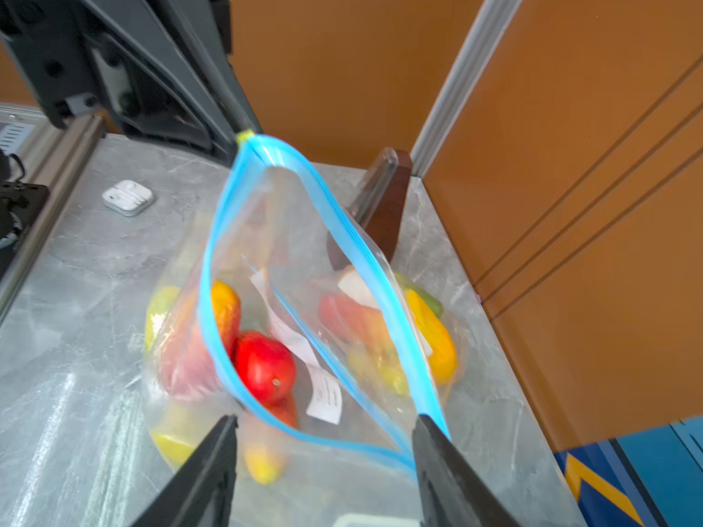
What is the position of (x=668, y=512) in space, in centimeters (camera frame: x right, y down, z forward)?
(35.0, 25.8, 38.0)

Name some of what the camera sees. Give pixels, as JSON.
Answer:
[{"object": "mango", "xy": [227, 310]}]

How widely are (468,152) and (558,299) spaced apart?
0.34 meters

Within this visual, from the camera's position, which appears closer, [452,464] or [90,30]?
[452,464]

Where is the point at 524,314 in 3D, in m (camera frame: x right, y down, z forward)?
(0.290, 0.080, 0.551)

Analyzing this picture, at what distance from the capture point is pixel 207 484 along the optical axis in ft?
0.23

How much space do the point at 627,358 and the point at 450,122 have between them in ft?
1.76

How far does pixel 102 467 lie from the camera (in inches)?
11.55

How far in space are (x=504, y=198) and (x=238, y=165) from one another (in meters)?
0.57

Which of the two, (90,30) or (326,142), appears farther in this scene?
(326,142)

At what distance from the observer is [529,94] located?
54.7cm

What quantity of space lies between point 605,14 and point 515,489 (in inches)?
23.72

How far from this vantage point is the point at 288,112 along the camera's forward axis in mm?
664

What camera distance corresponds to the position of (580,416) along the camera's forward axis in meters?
0.46

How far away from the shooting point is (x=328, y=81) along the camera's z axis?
24.90 inches

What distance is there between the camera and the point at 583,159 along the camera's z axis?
0.47 metres

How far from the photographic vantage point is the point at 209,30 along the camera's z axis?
12.7 centimetres

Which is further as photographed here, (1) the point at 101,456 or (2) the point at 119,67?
(1) the point at 101,456
